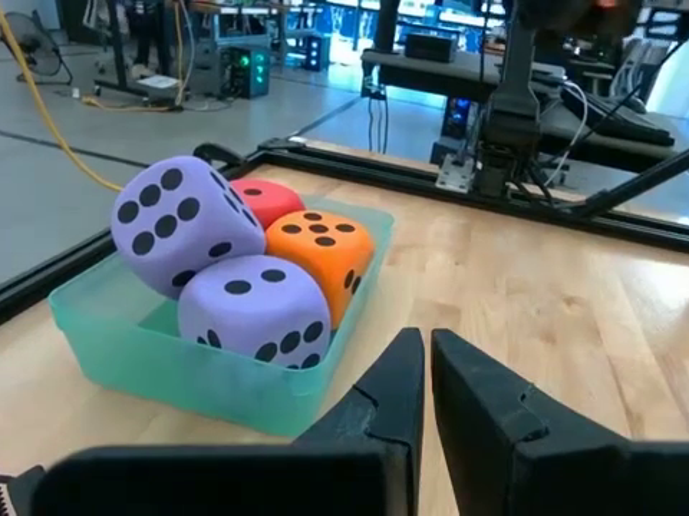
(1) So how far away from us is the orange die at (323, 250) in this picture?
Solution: 37.6 centimetres.
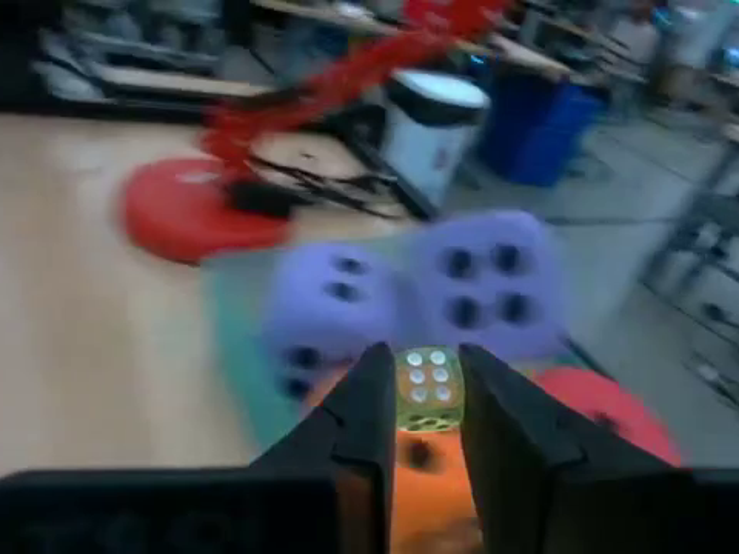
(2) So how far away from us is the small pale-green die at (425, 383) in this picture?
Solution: 9.6 centimetres.
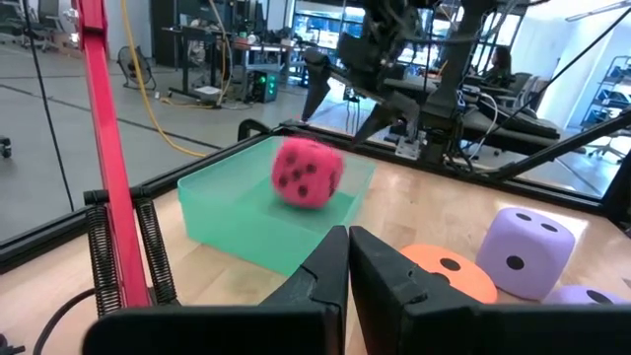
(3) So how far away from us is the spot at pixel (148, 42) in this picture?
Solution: 492.6 centimetres.
